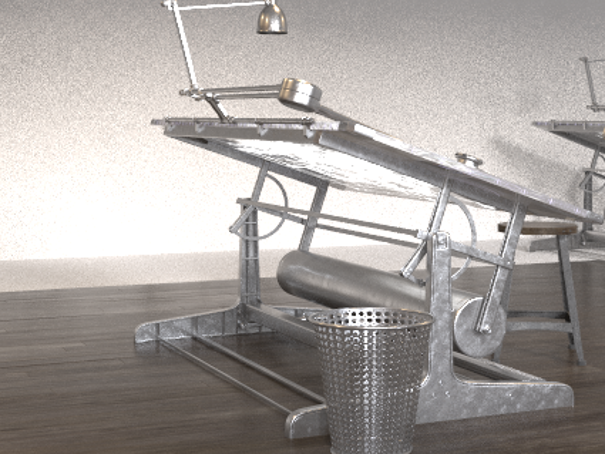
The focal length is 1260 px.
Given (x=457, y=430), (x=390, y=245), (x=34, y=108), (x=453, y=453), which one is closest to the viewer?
(x=453, y=453)

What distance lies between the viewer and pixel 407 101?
9.31m

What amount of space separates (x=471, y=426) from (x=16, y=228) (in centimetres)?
516

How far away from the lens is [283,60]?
29.3ft

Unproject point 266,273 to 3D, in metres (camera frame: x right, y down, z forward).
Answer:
(-0.21, 0.28, 7.57)

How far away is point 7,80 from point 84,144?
24.8 inches

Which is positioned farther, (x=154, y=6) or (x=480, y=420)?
(x=154, y=6)

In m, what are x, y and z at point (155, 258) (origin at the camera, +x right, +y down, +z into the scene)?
(-0.95, 0.20, 8.43)

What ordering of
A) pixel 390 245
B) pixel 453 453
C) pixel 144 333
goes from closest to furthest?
pixel 453 453, pixel 144 333, pixel 390 245

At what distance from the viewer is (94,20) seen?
842 cm

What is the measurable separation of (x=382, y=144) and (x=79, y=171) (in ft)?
17.0

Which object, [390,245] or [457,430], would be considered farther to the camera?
[390,245]

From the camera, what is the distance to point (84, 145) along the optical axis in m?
8.46

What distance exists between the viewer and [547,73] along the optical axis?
974 cm

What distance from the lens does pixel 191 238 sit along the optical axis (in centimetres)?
878

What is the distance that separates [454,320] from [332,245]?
5248 millimetres

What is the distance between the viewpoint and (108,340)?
5308 millimetres

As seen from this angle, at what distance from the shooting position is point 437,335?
381 centimetres

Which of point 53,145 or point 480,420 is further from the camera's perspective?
point 53,145

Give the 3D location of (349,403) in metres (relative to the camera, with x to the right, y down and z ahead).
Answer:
(0.13, 0.47, 3.39)

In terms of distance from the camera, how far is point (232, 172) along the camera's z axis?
8854 mm

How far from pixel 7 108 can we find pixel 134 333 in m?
3.44

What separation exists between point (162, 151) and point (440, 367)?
5105mm
